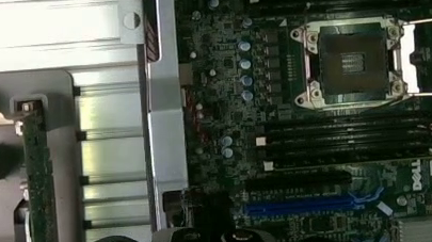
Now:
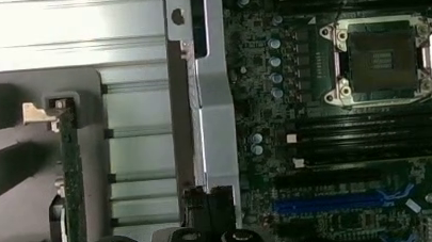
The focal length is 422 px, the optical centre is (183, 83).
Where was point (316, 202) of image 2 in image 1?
[287, 204]
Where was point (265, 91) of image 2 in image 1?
[235, 93]
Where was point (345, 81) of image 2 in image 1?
[315, 84]
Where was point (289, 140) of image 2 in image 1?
[258, 143]
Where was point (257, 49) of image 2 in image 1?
[228, 51]
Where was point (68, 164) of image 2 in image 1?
[34, 167]
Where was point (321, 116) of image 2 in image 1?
[292, 119]
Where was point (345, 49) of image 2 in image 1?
[315, 52]
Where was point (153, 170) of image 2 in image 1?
[125, 172]
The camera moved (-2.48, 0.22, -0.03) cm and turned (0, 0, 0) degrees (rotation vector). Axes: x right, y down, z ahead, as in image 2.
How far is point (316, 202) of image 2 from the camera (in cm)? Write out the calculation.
In image 1: (287, 204)
Lens distortion: small
Corrected for the turn = (287, 204) rotated by (0, 0, 0) degrees = (287, 204)
Shift in x = 287 - 316 = -29 px
Pixels from centre = 287 - 183 = 104 px
Depth = (focal length × move right - pixels from centre × move ahead) / shift = (422 × (-2.48) - 104 × (-0.03)) / (-29) = (-1046.56 - (-3.12)) / (-29) = -1043.44 / (-29) = 36.0 cm
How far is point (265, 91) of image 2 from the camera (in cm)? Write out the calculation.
In image 1: (235, 93)
Lens distortion: small
Corrected for the turn = (235, 93) rotated by (0, 0, 0) degrees = (235, 93)
Shift in x = 235 - 265 = -30 px
Pixels from centre = 235 - 183 = 52 px
Depth = (focal length × move right - pixels from centre × move ahead) / shift = (422 × (-2.48) - 52 × (-0.03)) / (-30) = (-1046.56 - (-1.56)) / (-30) = -1045 / (-30) = 34.8 cm
